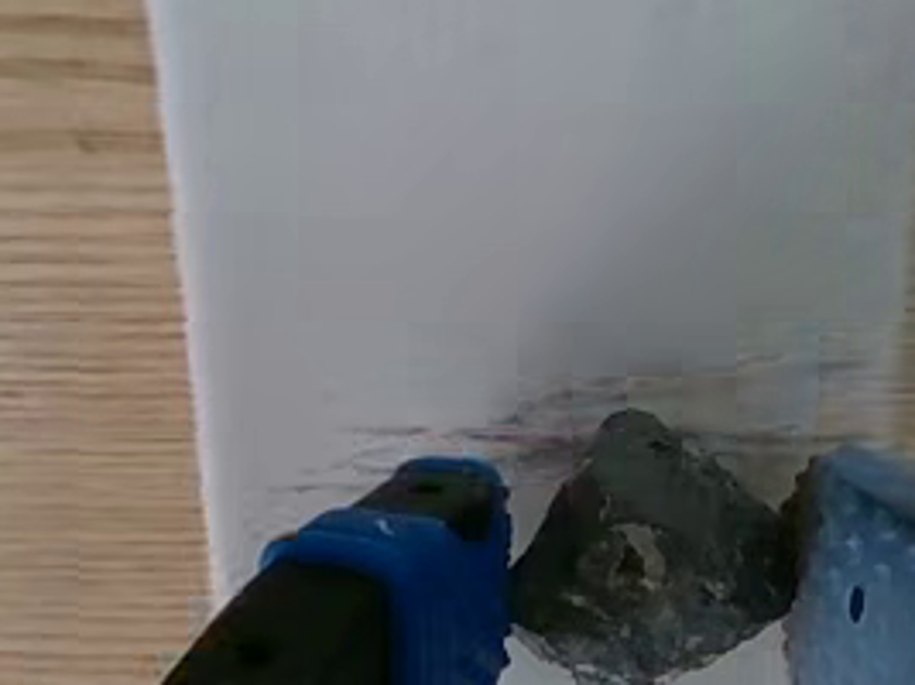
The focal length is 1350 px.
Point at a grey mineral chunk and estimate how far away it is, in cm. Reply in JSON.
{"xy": [659, 563], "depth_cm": 12.4}
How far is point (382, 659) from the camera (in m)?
0.108
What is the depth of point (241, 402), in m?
0.118
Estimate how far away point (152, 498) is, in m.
0.136
